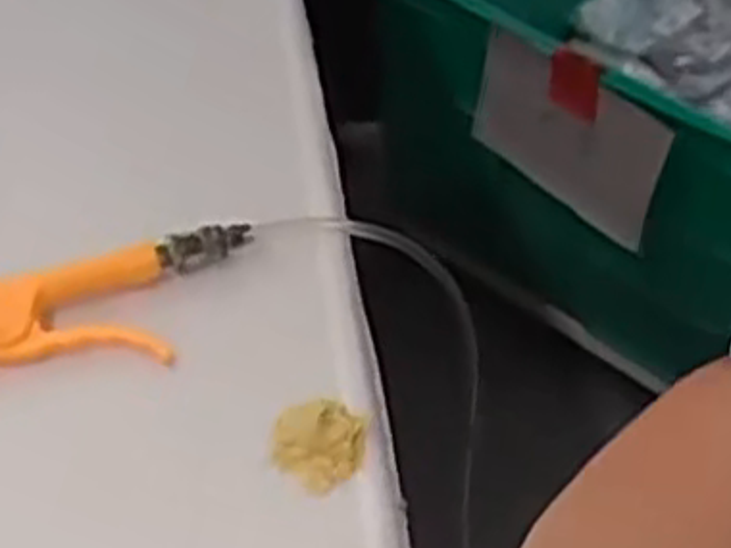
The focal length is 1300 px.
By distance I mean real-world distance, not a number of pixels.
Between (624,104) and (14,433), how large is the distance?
0.97 m

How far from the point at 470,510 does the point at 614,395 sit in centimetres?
84.5

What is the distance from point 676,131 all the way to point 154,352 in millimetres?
888

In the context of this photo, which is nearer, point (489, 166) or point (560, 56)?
point (560, 56)

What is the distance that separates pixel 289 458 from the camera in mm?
708

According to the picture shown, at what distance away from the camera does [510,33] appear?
5.083ft

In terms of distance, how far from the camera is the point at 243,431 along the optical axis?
0.74 meters

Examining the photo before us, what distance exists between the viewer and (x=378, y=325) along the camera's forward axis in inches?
34.97

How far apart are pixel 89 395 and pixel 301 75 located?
1.351 feet

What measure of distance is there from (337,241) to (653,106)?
75.5 cm

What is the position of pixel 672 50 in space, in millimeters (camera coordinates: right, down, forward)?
(486, -356, 2039)

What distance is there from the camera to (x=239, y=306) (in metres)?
0.79

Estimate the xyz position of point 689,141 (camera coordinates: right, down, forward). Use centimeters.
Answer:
(37.6, -15.6, 148.7)

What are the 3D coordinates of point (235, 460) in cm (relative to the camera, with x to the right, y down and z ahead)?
(-7.0, 10.2, 72.0)

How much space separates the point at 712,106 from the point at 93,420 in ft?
5.05

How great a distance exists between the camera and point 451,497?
2.923 ft

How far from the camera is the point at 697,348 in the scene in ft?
5.66

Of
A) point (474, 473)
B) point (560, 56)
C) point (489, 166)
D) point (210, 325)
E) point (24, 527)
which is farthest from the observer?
point (489, 166)

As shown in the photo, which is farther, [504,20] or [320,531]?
[504,20]

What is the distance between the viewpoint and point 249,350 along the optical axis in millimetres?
770

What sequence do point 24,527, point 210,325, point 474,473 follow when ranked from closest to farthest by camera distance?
1. point 24,527
2. point 210,325
3. point 474,473

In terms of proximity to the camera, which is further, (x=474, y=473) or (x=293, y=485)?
(x=474, y=473)

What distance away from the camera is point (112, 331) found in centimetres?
77.7
